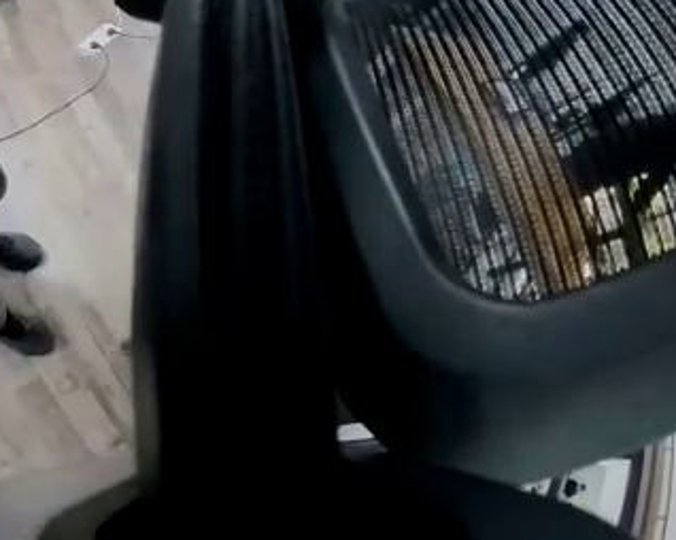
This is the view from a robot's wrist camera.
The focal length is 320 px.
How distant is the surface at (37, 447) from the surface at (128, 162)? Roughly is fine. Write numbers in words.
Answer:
thirty-eight inches
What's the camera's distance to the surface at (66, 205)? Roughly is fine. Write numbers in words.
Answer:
thirty-one inches
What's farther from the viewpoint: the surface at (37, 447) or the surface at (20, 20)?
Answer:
the surface at (20, 20)
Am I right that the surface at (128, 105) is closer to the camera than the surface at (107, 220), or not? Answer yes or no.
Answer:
no
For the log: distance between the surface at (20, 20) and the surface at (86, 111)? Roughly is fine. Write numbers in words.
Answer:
twenty-seven inches
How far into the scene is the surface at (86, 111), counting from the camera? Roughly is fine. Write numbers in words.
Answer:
thirty-five inches
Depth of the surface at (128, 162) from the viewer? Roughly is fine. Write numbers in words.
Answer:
thirty-seven inches
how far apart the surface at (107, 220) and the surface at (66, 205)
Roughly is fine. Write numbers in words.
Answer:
six inches
